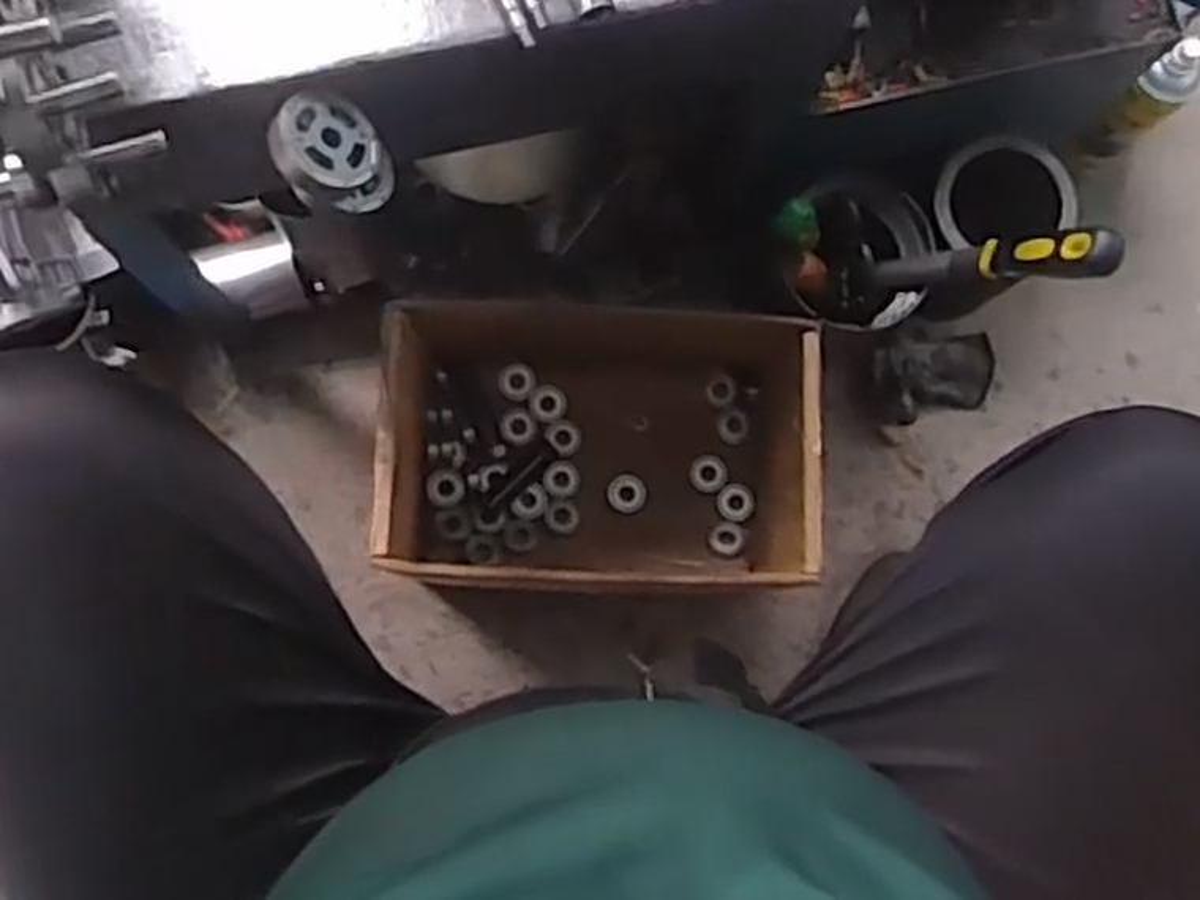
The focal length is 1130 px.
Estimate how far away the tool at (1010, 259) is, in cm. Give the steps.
Edges: (865, 270), (1124, 254)
True span across the line of sight ~ 18.0 cm
Span in the image = sqrt((1124 - 865)**2 + (270 - 254)**2) = 259 px
Distance from the camera = focal length * true span / span in the image = 1130 * 18.0 / 259 = 78.5 cm
